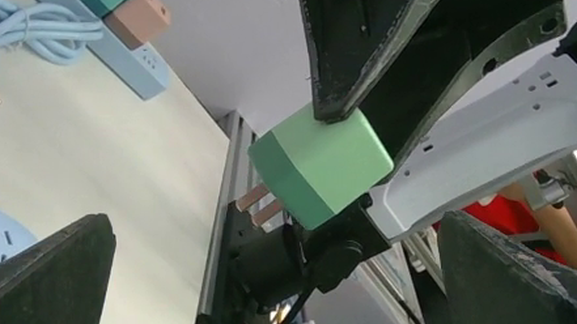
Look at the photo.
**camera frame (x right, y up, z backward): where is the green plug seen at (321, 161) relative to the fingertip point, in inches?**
0.6, 0.6, -2.4

